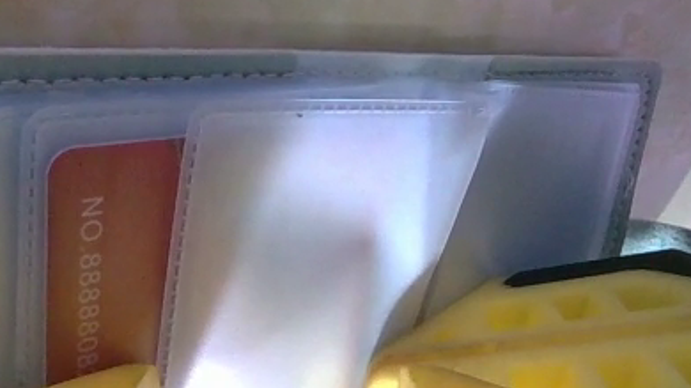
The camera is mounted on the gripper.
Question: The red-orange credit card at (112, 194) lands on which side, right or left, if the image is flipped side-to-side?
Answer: Right

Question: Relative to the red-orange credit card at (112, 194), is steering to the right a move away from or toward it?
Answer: Away from

